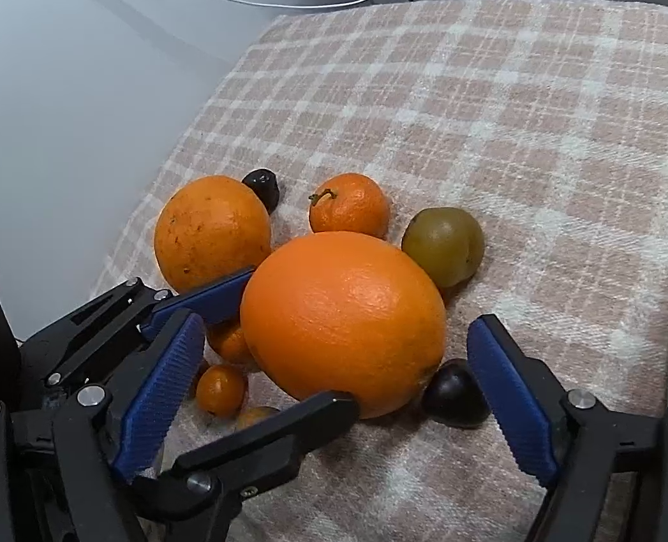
For the point at (192, 246) versus the point at (334, 242), the deeper object is the point at (192, 246).
For the point at (430, 93) versus the point at (595, 80), the deeper object is the point at (430, 93).
For the point at (318, 224) versus the point at (516, 336), the deeper object is the point at (318, 224).
Along the camera's viewing axis, the point at (143, 277) is 29.9cm out.
The straight-line distance between the point at (143, 277) and the point at (318, 224) is 19.6cm.
